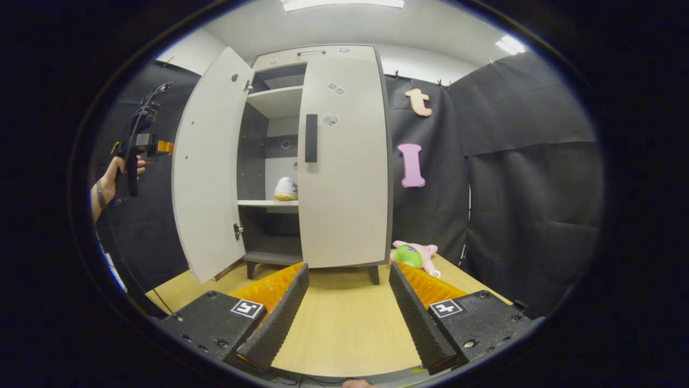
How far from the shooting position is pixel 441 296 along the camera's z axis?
0.262 feet

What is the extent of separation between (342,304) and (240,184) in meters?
0.557

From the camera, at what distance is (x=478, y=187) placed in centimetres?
87.1

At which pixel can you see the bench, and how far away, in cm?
(344,323), 33.8 cm

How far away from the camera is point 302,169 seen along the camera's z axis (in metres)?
0.439

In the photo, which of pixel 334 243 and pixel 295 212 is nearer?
pixel 334 243

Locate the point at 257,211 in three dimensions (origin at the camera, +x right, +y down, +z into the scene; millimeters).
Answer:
(-363, 62, 641)

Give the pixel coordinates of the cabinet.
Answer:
[344, 161]

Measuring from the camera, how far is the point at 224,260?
385 millimetres

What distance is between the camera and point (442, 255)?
1026mm

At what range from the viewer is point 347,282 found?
1.815 feet

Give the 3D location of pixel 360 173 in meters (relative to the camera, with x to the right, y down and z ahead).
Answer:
(0.041, -0.077, 0.463)

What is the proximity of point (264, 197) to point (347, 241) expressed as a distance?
19.15 inches

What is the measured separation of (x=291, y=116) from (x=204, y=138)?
511 mm

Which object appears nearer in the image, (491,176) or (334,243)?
(334,243)

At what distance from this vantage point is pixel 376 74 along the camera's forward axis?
43.0 centimetres

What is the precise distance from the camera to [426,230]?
1.001 m

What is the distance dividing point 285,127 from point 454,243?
4.368ft

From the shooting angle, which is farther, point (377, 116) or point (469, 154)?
point (469, 154)
